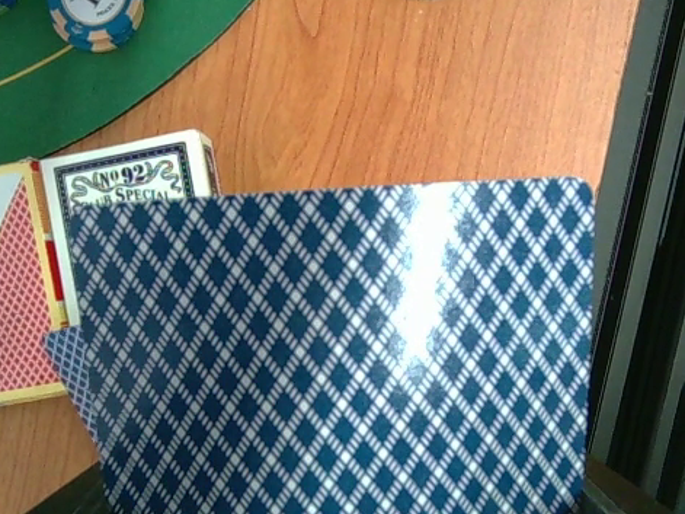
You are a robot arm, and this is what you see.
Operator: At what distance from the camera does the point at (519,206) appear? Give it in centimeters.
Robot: 6.8 centimeters
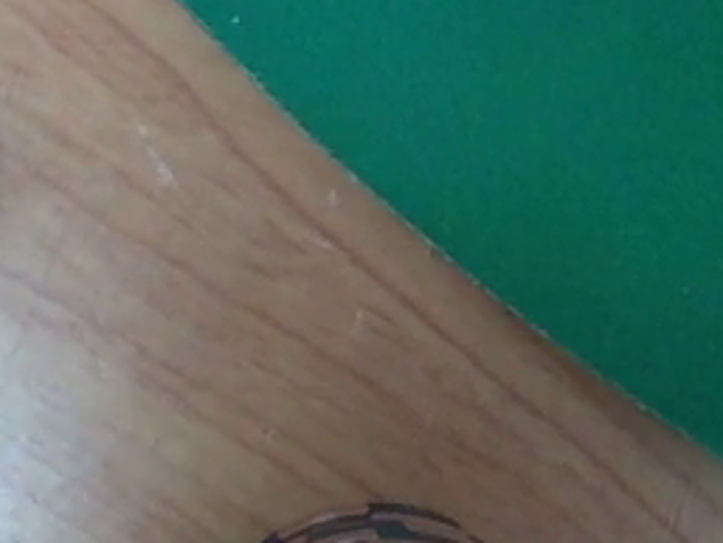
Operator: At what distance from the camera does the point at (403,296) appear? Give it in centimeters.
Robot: 11.8 centimeters
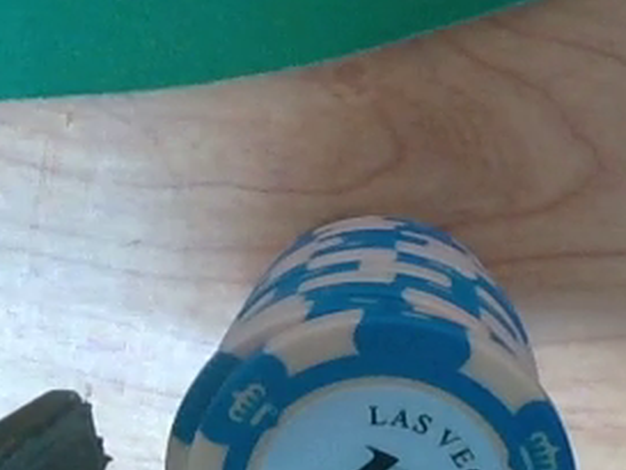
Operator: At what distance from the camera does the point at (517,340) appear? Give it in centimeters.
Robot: 9.9 centimeters
